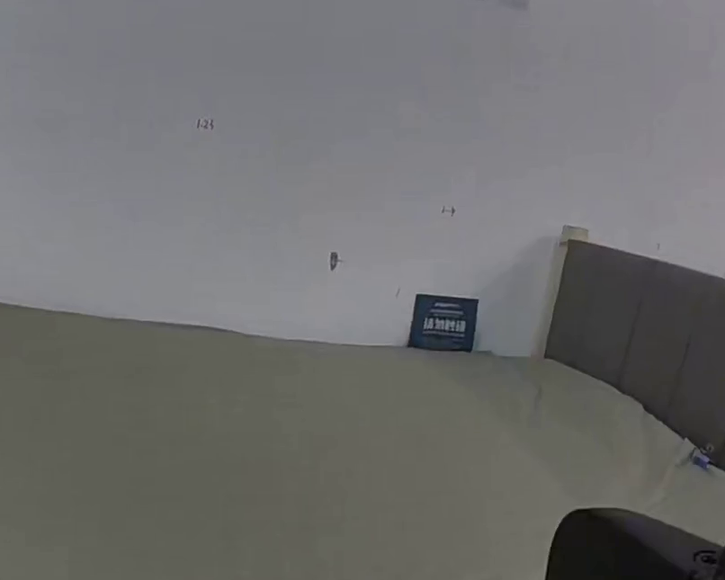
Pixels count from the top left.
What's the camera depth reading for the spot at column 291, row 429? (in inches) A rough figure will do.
29 inches
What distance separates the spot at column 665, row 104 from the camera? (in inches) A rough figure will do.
54 inches
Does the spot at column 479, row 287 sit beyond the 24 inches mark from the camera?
yes
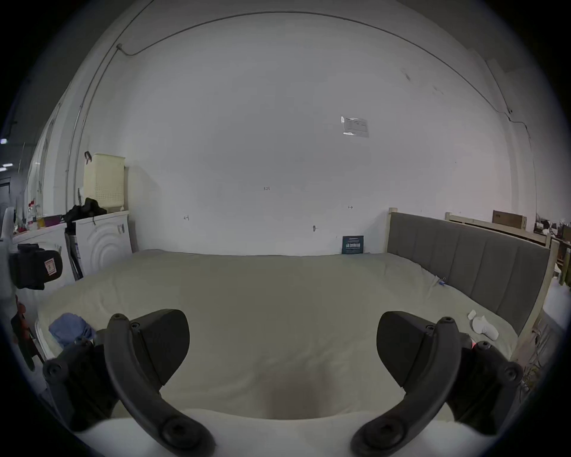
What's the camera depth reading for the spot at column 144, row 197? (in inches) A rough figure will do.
45 inches
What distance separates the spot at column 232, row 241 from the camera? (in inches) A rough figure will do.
48 inches
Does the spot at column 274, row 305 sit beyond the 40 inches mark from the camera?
no
